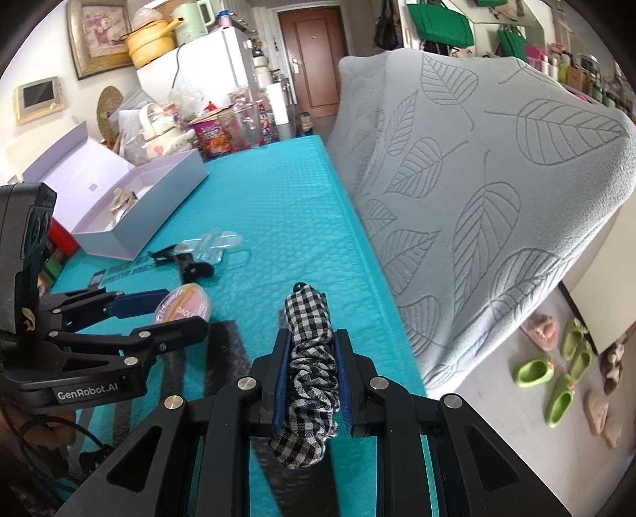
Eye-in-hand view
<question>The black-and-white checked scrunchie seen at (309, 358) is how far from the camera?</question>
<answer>9.8 centimetres</answer>
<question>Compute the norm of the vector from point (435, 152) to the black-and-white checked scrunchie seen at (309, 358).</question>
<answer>32.4 centimetres</answer>
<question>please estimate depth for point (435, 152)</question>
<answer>28.3 centimetres</answer>
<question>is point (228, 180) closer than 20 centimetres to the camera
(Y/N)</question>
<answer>N</answer>
